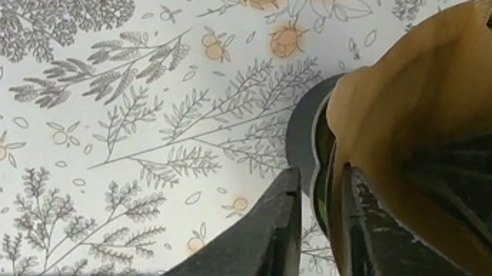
The side of the gripper that the brown paper filter at pixel (448, 85) is on is the right.
In the gripper's forward direction, the gap from the tips to the brown paper filter at pixel (448, 85) measures 38 mm.
